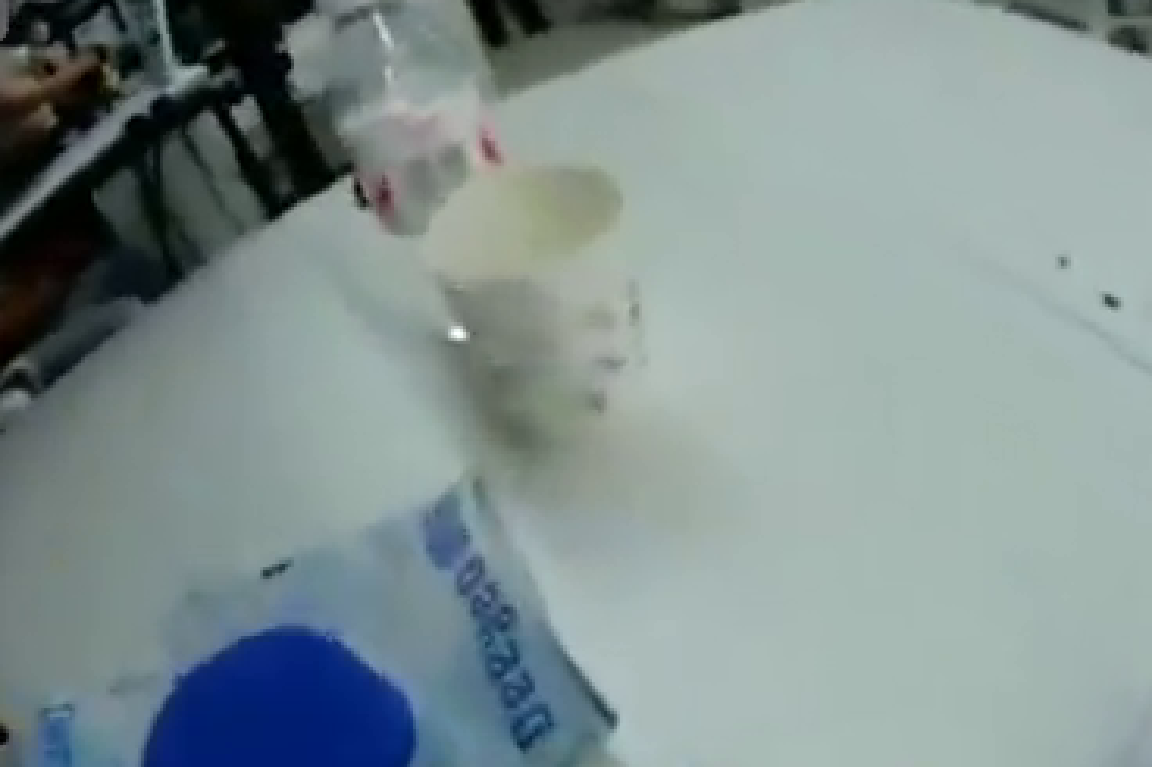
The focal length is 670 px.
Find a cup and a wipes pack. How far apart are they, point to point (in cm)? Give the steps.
Cup: pixel (521, 233), depth ≈ 20.2 cm
Wipes pack: pixel (389, 655), depth ≈ 18.8 cm
Difference in the image plane ≈ 13.6 cm
Depth difference = 20.2 - 18.8 = 1.4 cm
Straight-line distance = √(difference in the image plane² + depth difference²) = √(13.6² + 1.4²) = 13.7 cm
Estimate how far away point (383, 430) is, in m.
0.271
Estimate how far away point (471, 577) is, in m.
0.186
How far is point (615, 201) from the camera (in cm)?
18.6
